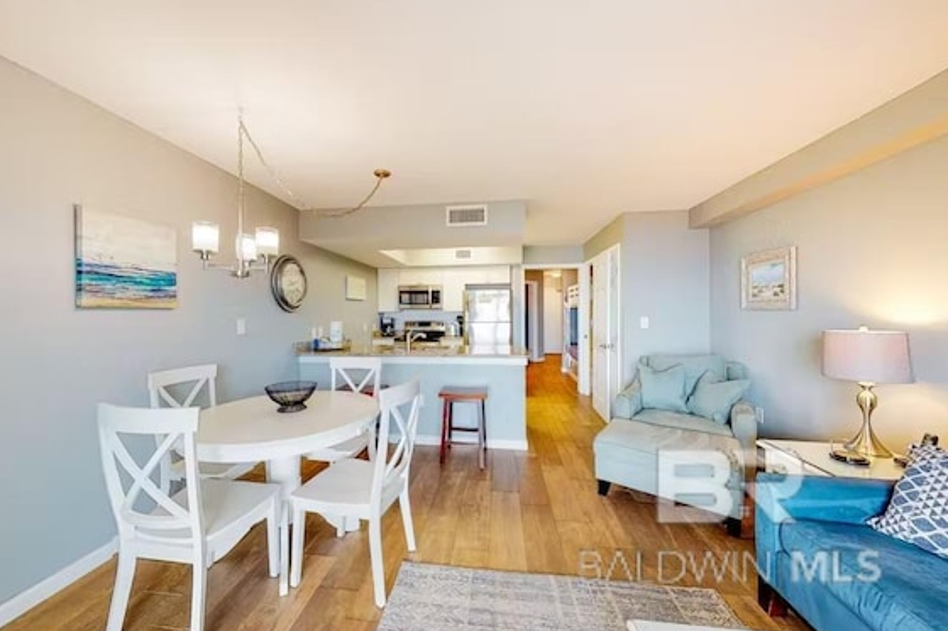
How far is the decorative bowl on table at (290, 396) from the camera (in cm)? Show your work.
Edge pixels: (265, 392), (316, 387)
Actual size ≈ 27.5 cm
Size in pixels = √((316 − 265)² + (392 − 387)²) = 51 px
Focal length ≈ 410 px
Distance from the camera = focal length × actual size / size in pixels = 410 × 27.5 / 51 = 221.1 cm
